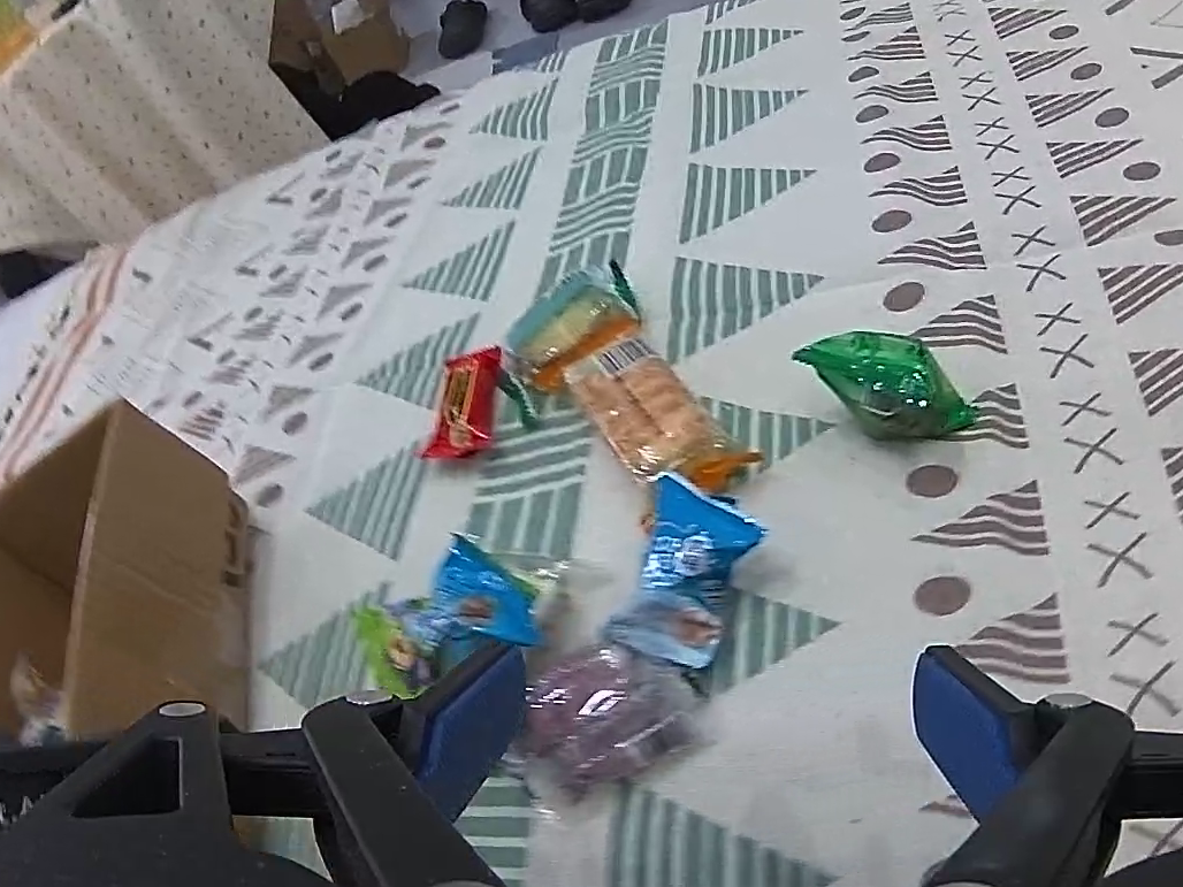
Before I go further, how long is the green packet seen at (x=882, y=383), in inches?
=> 2.1
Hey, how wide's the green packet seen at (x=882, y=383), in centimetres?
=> 3.6
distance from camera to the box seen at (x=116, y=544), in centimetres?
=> 27.9
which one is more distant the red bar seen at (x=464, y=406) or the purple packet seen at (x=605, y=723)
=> red bar
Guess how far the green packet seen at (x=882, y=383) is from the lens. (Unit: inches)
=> 11.0
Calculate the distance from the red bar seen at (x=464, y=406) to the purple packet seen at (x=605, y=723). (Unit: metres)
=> 0.181
